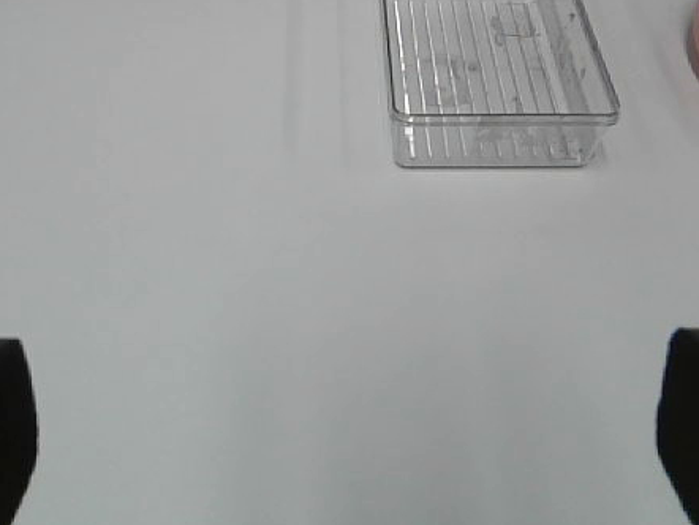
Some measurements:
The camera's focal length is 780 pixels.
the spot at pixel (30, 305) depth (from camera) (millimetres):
415
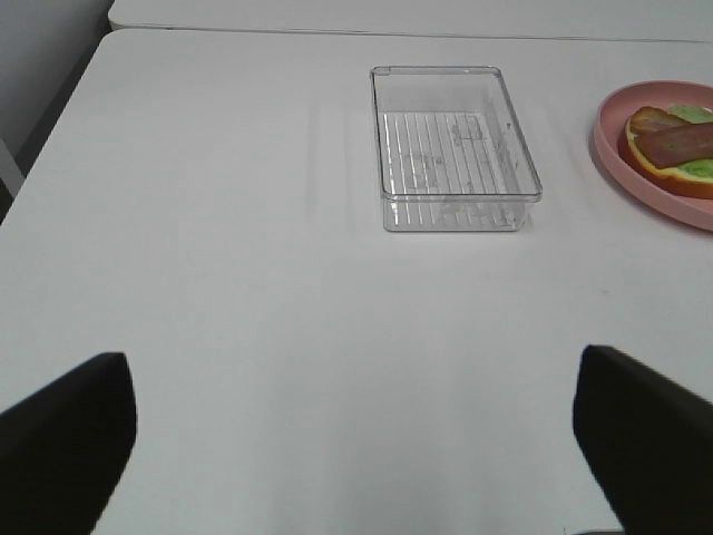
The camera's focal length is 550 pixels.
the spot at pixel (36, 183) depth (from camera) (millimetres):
509
